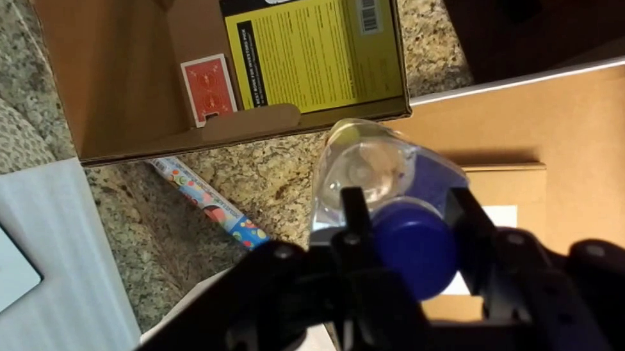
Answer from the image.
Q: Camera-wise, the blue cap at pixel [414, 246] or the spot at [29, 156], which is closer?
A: The blue cap at pixel [414, 246]
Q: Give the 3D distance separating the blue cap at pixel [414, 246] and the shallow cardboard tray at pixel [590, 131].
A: About 0.554 meters
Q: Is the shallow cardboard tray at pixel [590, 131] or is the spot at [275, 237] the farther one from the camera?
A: The spot at [275, 237]
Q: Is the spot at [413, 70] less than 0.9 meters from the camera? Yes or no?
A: Yes
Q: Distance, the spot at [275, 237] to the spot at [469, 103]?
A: About 0.336 meters
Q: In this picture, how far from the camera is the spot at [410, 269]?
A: About 0.146 meters
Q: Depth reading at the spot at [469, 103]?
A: About 0.607 meters
